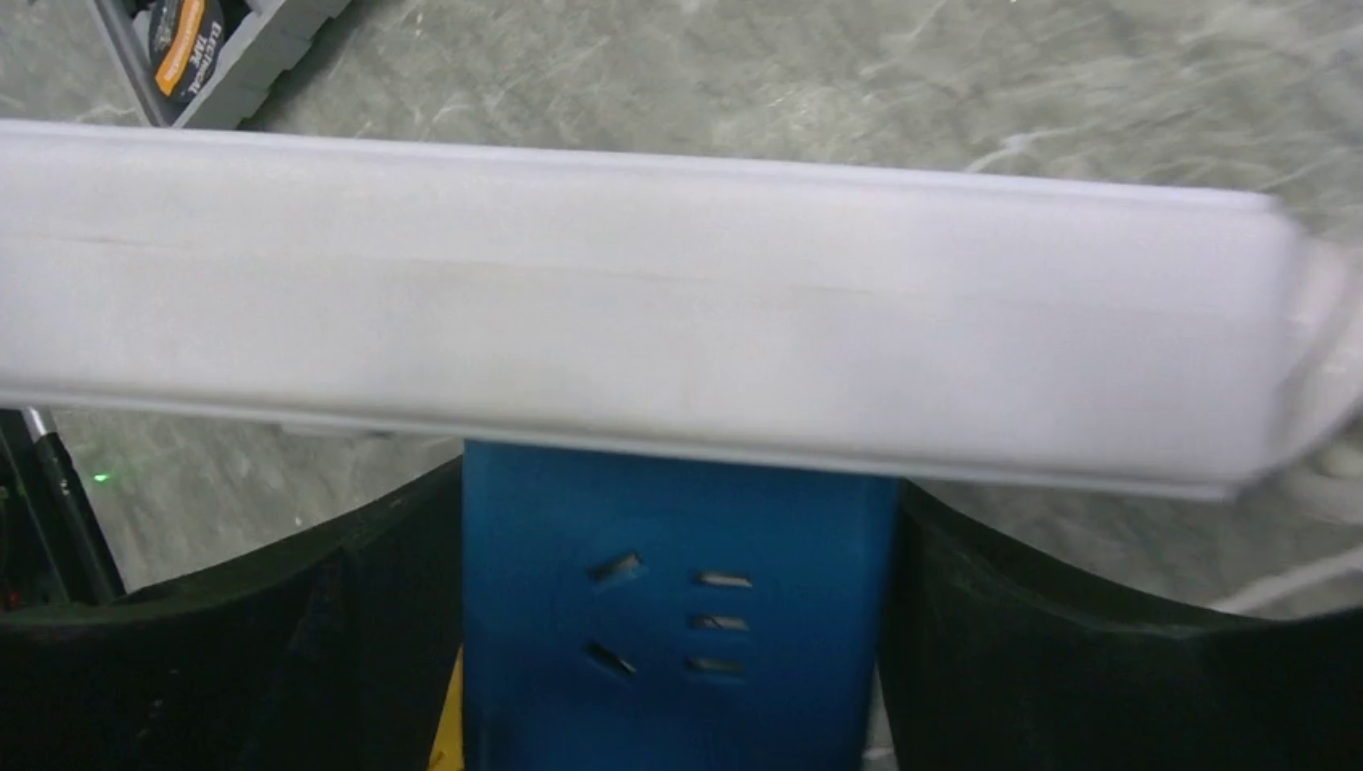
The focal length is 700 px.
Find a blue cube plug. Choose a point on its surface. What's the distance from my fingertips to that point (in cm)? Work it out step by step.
Where the fingertips would meet: pixel (667, 470), depth ~ 14.9 cm
Blue cube plug: pixel (675, 611), depth ~ 9.2 cm
Ahead = object depth - fingertip depth = 9.2 - 14.9 = -5.7 cm
Right of the fingertips ~ 0.3 cm
Down from the fingertips ~ 1.2 cm
Total distance = sqrt(ahead**2 + right**2 + down**2) = sqrt((-5.7)**2 + 0.3**2 + 1.2**2) = 5.8 cm
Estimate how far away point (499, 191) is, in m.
0.07
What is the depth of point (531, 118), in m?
0.21
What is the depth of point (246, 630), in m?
0.07
